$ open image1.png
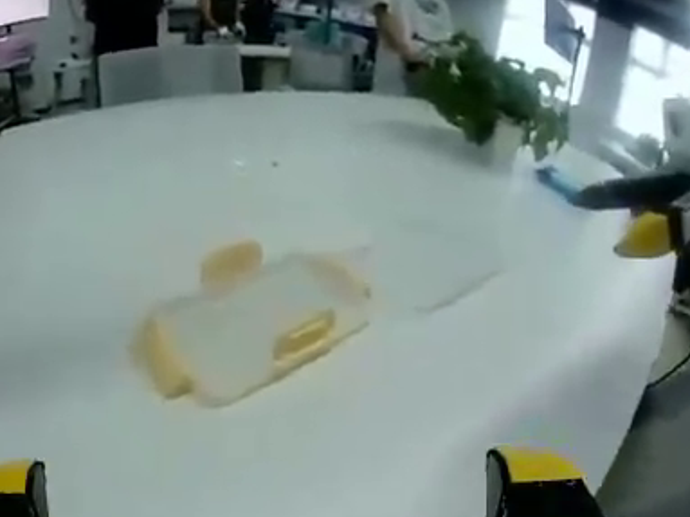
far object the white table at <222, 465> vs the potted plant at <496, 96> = potted plant
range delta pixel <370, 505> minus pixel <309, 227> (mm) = -248
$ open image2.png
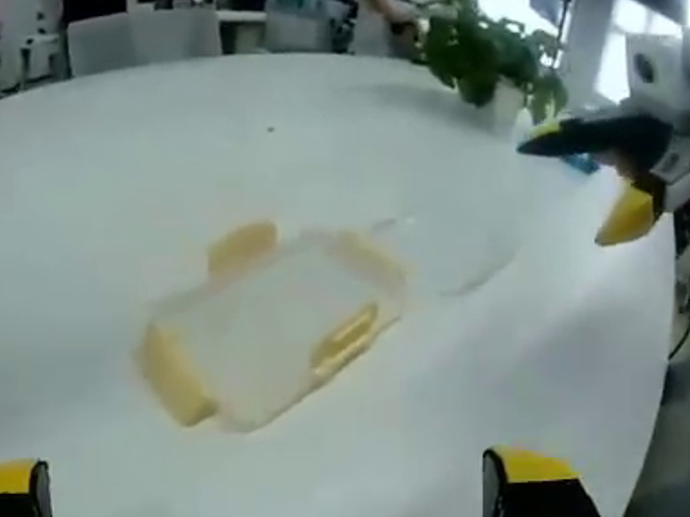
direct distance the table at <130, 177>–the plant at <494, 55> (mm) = 735
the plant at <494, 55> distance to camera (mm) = 688
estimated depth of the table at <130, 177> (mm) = 363
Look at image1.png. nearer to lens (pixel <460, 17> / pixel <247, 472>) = pixel <247, 472>
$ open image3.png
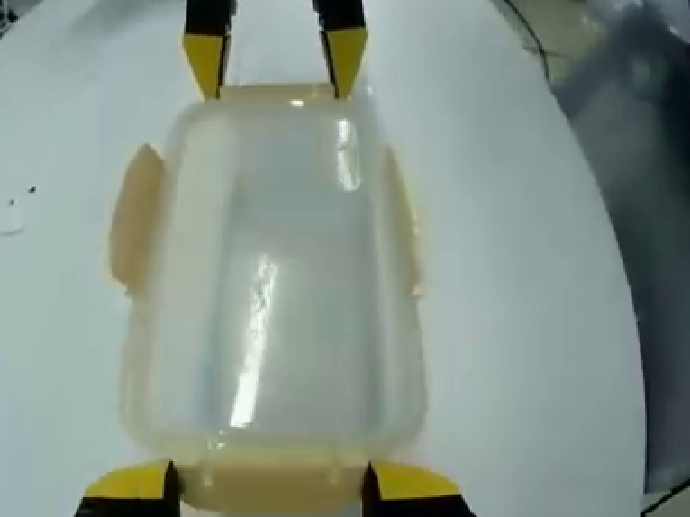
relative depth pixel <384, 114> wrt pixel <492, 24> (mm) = -121
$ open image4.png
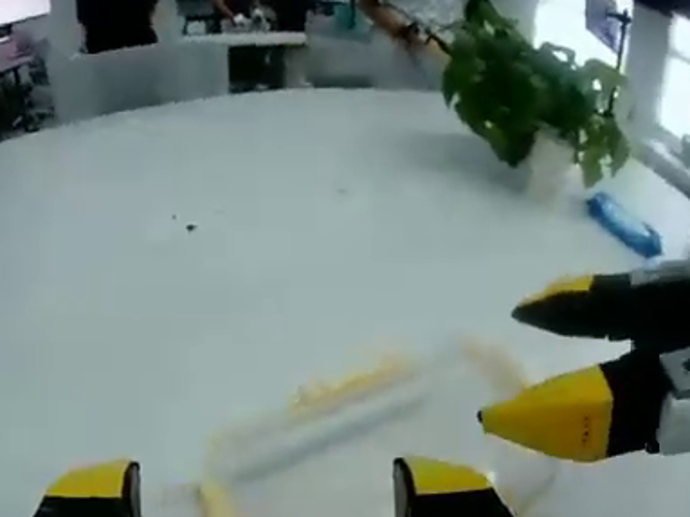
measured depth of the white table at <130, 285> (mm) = 312
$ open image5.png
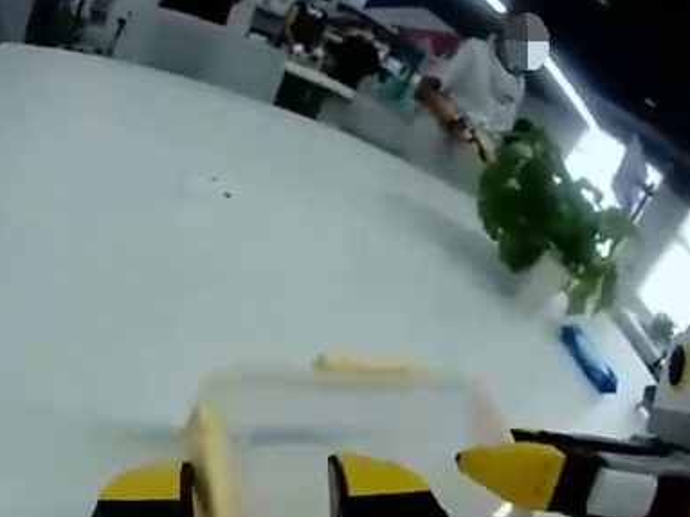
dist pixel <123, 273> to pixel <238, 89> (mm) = 822
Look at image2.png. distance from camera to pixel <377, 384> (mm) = 234
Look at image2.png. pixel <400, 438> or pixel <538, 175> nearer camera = pixel <400, 438>
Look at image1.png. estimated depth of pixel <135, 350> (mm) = 253
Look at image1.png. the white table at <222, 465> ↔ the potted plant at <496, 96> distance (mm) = 850
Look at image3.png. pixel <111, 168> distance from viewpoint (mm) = 316
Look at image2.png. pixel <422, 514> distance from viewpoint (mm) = 172
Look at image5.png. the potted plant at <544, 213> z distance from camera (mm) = 602
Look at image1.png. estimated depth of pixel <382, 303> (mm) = 360
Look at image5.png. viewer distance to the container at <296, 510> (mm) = 155
